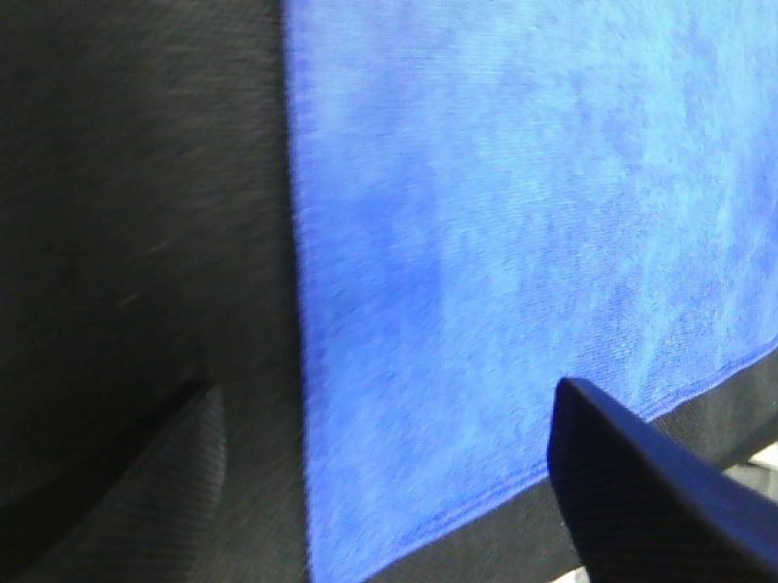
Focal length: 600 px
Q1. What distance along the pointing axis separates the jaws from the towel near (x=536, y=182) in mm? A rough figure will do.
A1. 79

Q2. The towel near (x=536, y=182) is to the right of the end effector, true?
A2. yes

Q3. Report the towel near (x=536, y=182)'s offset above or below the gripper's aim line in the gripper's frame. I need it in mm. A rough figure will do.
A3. up: 31

